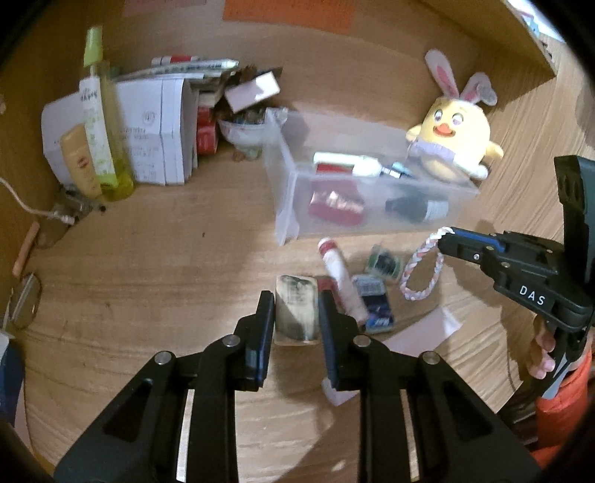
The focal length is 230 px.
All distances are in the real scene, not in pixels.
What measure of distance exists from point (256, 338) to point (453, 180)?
0.328 metres

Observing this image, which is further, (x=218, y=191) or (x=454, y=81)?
(x=454, y=81)

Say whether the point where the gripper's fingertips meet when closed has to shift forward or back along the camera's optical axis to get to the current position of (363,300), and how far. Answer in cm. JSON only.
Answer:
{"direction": "forward", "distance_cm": 4.5}

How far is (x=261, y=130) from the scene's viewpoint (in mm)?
277

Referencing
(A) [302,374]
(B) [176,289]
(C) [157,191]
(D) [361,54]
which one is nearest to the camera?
(A) [302,374]

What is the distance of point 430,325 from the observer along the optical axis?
6.53 inches

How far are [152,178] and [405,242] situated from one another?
1.042 ft

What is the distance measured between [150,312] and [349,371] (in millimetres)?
155

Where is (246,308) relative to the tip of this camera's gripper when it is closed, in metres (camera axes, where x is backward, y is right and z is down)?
(-0.034, -0.038, 0.017)

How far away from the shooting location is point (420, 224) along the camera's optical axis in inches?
9.92

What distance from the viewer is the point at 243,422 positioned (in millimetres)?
107

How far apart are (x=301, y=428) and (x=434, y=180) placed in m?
0.363

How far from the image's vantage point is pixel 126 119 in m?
0.175

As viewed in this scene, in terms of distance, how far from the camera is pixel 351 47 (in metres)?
0.279

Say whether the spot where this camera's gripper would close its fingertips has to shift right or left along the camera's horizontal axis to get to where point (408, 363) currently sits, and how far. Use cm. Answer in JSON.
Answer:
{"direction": "right", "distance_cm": 3.9}

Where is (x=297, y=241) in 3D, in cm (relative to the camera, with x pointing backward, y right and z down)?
(-21.9, 0.0, 0.1)

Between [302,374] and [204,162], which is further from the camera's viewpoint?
[204,162]

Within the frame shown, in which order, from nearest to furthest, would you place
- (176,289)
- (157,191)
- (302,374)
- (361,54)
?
(302,374) → (176,289) → (157,191) → (361,54)

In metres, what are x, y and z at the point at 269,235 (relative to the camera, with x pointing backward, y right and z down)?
(-0.218, -0.027, -0.005)

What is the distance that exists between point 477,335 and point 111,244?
0.388 m

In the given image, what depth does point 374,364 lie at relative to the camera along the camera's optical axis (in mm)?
60

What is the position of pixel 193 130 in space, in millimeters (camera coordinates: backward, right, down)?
(-239, -129, -136)

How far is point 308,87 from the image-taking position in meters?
0.332

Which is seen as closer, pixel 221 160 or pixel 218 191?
pixel 218 191

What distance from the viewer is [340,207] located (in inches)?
7.75

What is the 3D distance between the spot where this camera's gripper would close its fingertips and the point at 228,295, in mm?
67

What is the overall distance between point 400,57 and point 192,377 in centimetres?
51.1
